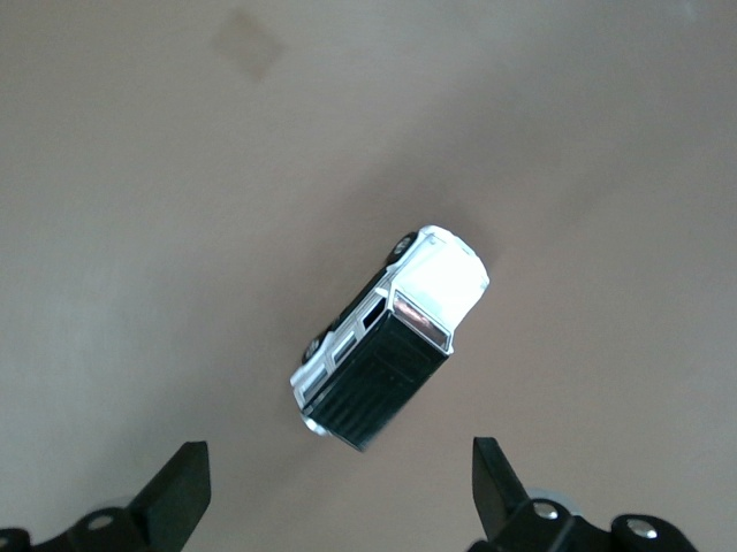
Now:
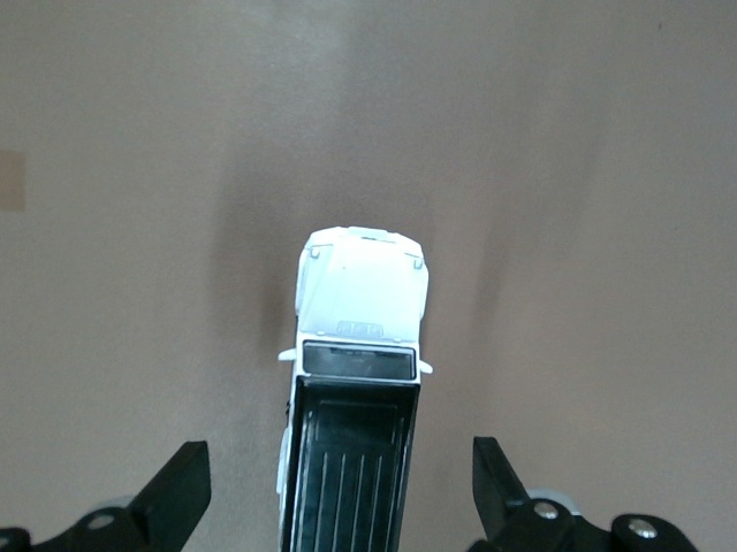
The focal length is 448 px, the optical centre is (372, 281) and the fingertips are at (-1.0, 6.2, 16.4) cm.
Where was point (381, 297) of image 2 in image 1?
[451, 292]
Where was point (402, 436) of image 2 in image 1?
[418, 379]
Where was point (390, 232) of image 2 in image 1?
[475, 254]
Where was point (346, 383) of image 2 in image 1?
[411, 330]
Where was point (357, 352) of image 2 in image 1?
[420, 315]
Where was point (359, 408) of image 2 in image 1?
[410, 349]
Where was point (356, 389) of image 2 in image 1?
[415, 337]
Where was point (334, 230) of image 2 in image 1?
[447, 233]
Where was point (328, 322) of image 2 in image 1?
[415, 287]
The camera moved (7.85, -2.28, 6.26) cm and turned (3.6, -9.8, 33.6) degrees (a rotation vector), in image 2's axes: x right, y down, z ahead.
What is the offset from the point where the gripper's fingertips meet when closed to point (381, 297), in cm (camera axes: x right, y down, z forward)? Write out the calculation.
Same point in image 1: (451, 292)
Lens distortion: small
Without the rotation = (451, 292) rotated by (-3.6, 9.8, -33.6) degrees = (530, 250)
Parallax in x = 530 − 381 = 149 px
Pixels from centre = 530 − 372 = 158 px
Depth = (focal length × move right − pixels from centre × move ahead) / parallax = (448 × 7.85 − 158 × 6.26) / 149 = (3516.8 − 989.08) / 149 = 2527.72 / 149 = 17.0 cm
Right of the camera = (x − centre x) × depth / focal length = (381 − 372) × 17.0 / 448 = 0.3 cm
Down from the camera = (y − centre y) × depth / focal length = (297 − 281) × 17.0 / 448 = 0.6 cm
From the fingertips = (right, down, depth) − fingertips = (0.3, 0.6, 17.0) − (-1.0, 6.2, 16.4) = (1.3, -5.6, 0.6) cm
Would the fingertips close on that exact spot? no
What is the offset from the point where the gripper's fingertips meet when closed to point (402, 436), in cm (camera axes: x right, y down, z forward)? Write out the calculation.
Same point in image 1: (418, 379)
Lens distortion: small
Without the rotation = (418, 379) rotated by (-3.6, 9.8, -33.6) degrees = (553, 345)
Parallax in x = 553 − 402 = 151 px
Pixels from centre = 553 − 372 = 181 px
Depth = (focal length × move right − pixels from centre × move ahead) / parallax = (448 × 7.85 − 181 × 6.26) / 151 = (3516.8 − 1133.06) / 151 = 2383.74 / 151 = 15.8 cm
Right of the camera = (x − centre x) × depth / focal length = (402 − 372) × 15.8 / 448 = 1.1 cm
Down from the camera = (y − centre y) × depth / focal length = (436 − 281) × 15.8 / 448 = 5.5 cm
From the fingertips = (right, down, depth) − fingertips = (1.1, 5.5, 15.8) − (-1.0, 6.2, 16.4) = (2.1, -0.7, -0.6) cm
Would the fingertips close on that exact spot? maybe
